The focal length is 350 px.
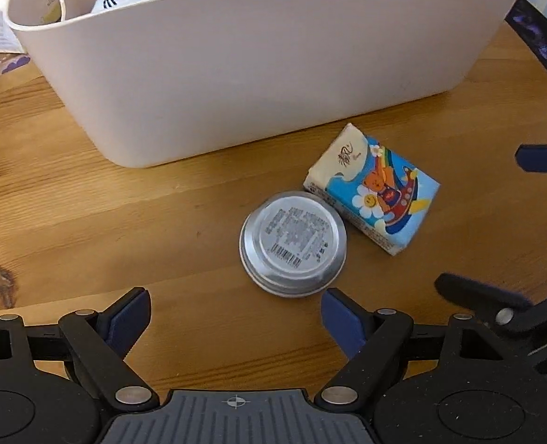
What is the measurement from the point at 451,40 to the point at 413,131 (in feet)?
0.250

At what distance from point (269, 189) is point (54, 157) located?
0.151 metres

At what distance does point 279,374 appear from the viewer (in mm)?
164

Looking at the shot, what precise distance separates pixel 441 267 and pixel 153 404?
0.179m

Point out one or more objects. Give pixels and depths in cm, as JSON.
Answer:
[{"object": "round silver tin", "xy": [292, 242], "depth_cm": 17.1}, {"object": "small tissue pack", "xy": [373, 189], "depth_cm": 18.1}, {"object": "beige storage bin", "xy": [238, 62], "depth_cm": 13.7}]

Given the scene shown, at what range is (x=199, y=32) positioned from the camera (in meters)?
0.113

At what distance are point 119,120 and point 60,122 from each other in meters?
0.118

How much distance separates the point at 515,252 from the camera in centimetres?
19.6

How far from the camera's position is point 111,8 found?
0.288ft

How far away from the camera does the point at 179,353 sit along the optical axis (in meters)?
0.164

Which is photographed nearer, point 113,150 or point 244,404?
point 244,404

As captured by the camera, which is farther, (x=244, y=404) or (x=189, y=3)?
(x=189, y=3)

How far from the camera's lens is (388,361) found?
0.248 feet

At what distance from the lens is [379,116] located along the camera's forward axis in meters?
0.229

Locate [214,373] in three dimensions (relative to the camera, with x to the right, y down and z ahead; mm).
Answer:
(-29, 77, 162)

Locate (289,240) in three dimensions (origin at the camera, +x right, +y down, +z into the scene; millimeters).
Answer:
(8, 9, 171)

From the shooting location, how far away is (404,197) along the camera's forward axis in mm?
180

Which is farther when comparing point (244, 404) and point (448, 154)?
point (448, 154)
